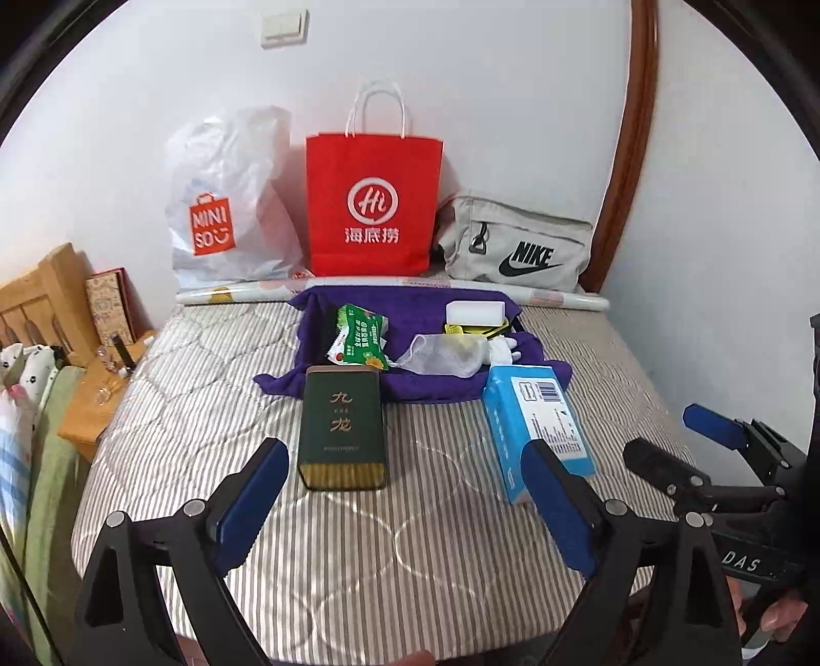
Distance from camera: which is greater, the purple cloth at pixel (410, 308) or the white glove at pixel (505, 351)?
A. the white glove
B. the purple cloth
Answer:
B
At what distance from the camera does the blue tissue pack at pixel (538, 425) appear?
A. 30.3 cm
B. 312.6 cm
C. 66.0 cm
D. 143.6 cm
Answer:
A
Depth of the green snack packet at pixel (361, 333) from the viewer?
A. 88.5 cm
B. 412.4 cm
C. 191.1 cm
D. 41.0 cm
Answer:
D
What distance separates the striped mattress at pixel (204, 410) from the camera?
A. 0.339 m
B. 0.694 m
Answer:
A
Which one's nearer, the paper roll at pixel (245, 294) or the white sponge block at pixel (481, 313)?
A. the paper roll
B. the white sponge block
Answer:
B
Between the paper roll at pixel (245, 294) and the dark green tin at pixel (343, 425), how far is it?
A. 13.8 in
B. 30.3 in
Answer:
A
